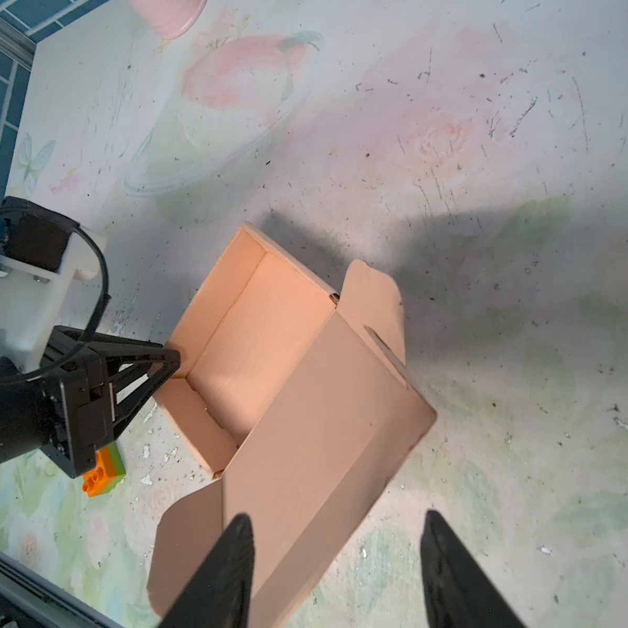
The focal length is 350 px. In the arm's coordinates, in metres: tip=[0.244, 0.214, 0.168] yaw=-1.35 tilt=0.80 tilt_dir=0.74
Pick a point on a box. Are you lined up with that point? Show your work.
Box: at (261, 387)
Going straight down, the gripper lands at: (438, 458)
Offset right in the image ≈ -0.140 m
Offset up in the image ≈ 0.046 m
Image right, in the arm's axes = (cos(yaw), sin(yaw)) = (cos(-1.35), sin(-1.35)) = (0.219, -0.976)
Image up, in the arm's axes = (-sin(yaw), cos(yaw)) = (0.976, 0.219)
Move = offset right × image right + offset up × image up = -0.140 × (0.219, -0.976) + 0.046 × (0.976, 0.219) = (0.014, 0.147) m
New position = tip + move = (0.244, 0.214) + (0.014, 0.147) = (0.258, 0.361) m
Distance to move = √(0.014² + 0.147²) = 0.148 m
Lined up (within 0.02 m)? 0.148 ≥ 0.02, so no
